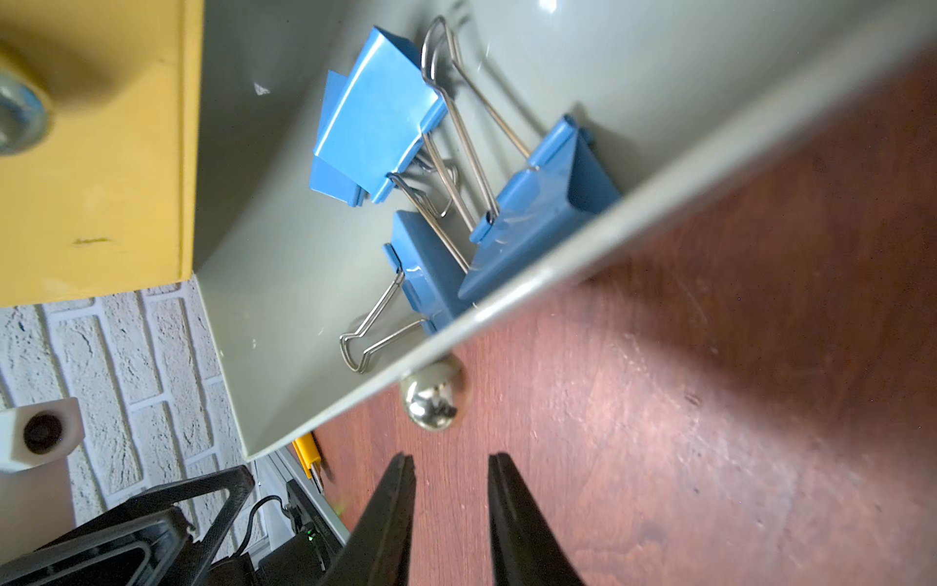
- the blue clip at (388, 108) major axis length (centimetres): 4.9
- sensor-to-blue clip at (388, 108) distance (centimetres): 11.6
